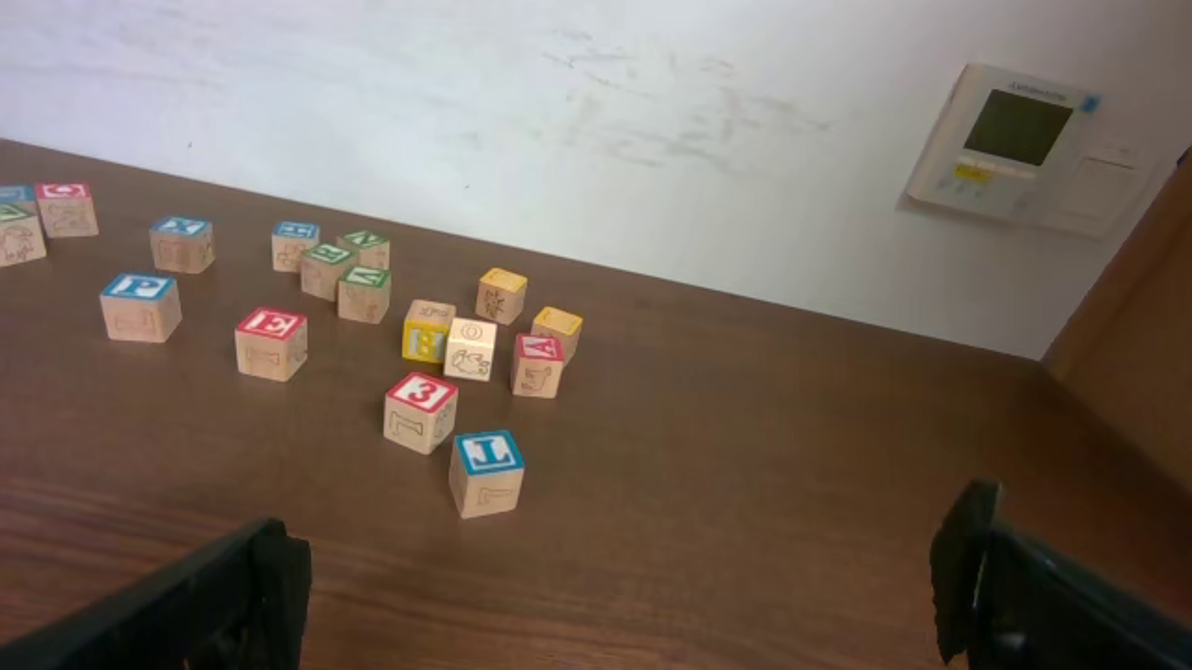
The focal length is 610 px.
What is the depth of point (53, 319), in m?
0.366
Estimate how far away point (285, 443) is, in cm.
32.4
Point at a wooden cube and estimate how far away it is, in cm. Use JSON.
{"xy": [138, 298], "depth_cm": 35.4}
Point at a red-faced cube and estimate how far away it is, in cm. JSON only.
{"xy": [423, 399], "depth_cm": 33.2}
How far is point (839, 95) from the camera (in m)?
0.545
